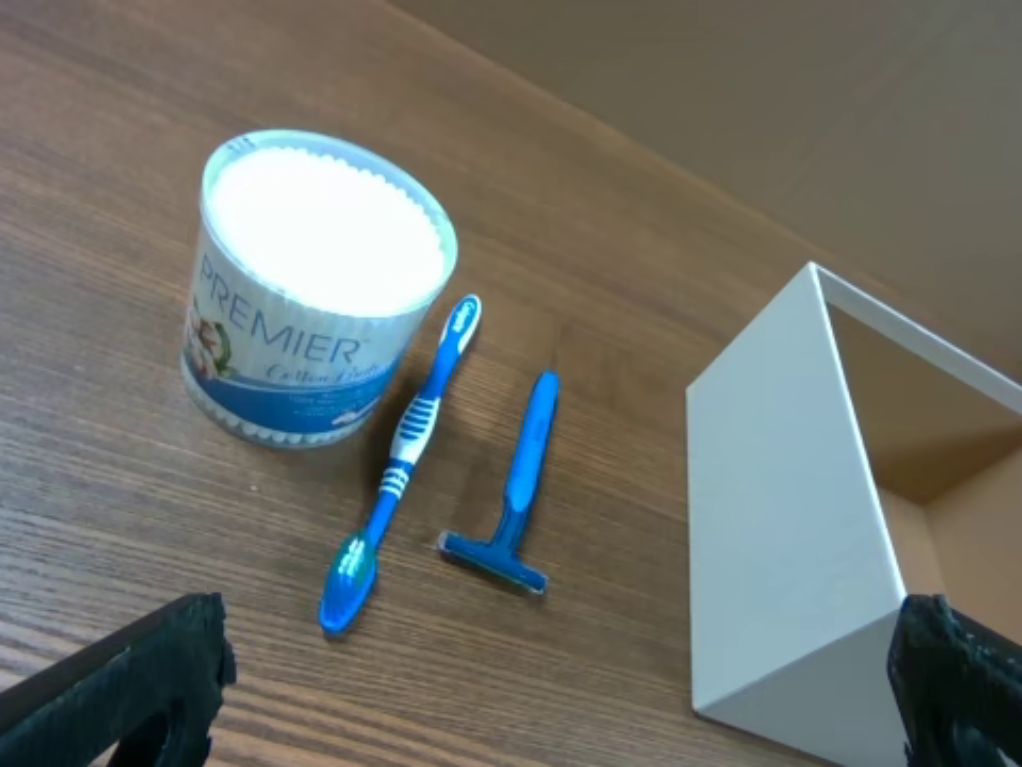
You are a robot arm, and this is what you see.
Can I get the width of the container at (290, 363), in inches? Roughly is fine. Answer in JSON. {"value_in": 3}
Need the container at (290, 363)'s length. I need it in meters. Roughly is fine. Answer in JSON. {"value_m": 0.11}
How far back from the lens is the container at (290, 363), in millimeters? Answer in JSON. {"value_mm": 217}
